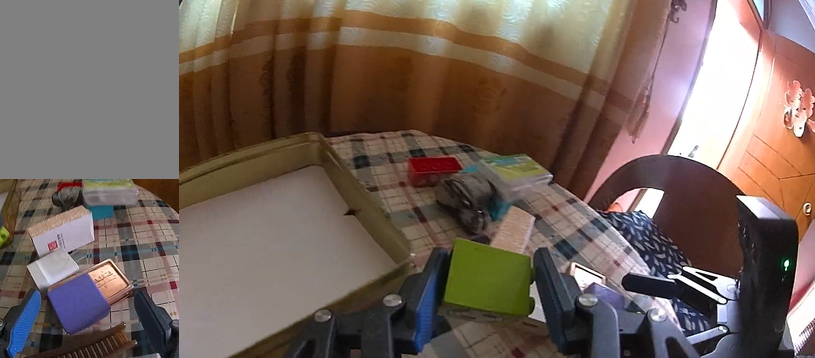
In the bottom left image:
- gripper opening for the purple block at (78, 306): 0.04 m
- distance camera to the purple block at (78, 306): 0.11 m
